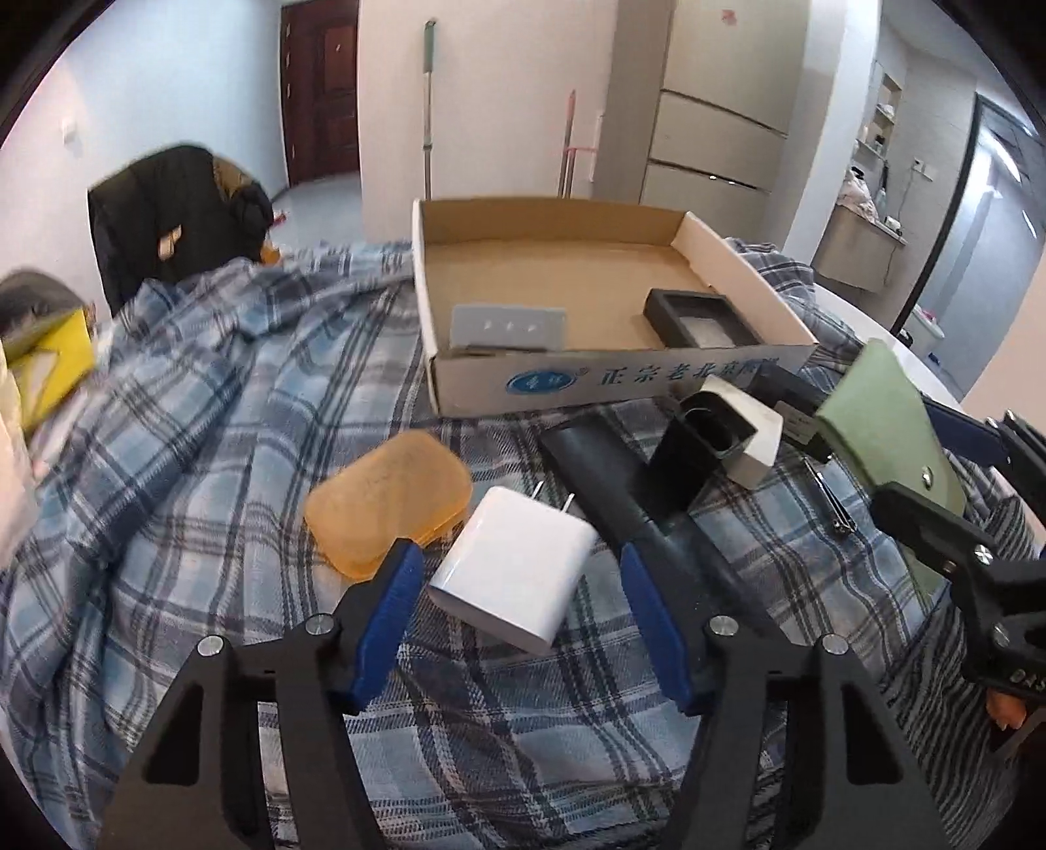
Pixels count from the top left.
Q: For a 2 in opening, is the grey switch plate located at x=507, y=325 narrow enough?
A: yep
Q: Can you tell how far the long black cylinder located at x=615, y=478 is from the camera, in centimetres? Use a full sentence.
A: The camera is separated from the long black cylinder located at x=615, y=478 by 15.7 cm.
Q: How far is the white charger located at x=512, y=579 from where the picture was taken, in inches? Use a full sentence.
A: The white charger located at x=512, y=579 sits 4.5 in from the camera.
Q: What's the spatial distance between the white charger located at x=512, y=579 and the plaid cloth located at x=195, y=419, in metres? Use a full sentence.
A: The Euclidean distance from the white charger located at x=512, y=579 to the plaid cloth located at x=195, y=419 measures 0.181 m.
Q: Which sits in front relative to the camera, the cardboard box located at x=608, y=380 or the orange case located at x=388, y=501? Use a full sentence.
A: When the cardboard box located at x=608, y=380 and the orange case located at x=388, y=501 are compared by distance to the camera, the closer is the orange case.
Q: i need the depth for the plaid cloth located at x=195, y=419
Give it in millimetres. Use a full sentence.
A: Measured from the camera, the plaid cloth located at x=195, y=419 is 158 mm away.
